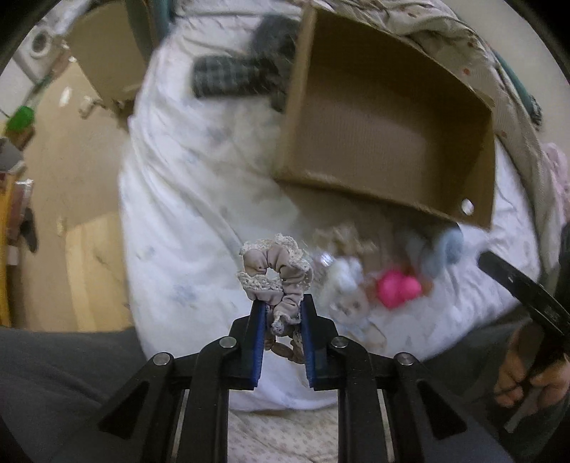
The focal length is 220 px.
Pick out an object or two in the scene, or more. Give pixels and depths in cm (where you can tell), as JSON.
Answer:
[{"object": "dark plaid cloth", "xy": [234, 76], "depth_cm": 23.8}, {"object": "beige lace-trimmed scrunchie", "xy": [274, 265]}, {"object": "open cardboard box", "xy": [388, 118], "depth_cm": 26.2}]

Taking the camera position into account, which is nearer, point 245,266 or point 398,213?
point 245,266

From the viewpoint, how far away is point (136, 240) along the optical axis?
0.218m

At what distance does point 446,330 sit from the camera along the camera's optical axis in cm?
28.3

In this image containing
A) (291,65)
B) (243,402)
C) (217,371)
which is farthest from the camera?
(291,65)

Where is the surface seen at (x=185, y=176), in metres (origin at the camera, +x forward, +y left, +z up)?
(0.232, 0.114, 0.078)

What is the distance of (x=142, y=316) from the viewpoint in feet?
0.687

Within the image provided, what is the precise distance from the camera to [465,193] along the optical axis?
24.9 centimetres

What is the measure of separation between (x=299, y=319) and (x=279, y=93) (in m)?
0.287

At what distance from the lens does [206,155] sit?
0.787 feet

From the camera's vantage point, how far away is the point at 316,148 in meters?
0.256

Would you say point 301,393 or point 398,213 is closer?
point 301,393

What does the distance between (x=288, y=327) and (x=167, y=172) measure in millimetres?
227

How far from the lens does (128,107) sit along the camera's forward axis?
662 millimetres

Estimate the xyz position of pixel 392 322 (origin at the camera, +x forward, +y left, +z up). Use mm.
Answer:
(263, -152, -111)

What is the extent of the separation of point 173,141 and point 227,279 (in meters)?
0.187

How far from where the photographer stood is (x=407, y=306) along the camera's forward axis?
0.271 meters

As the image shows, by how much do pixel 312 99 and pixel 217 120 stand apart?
0.128 meters
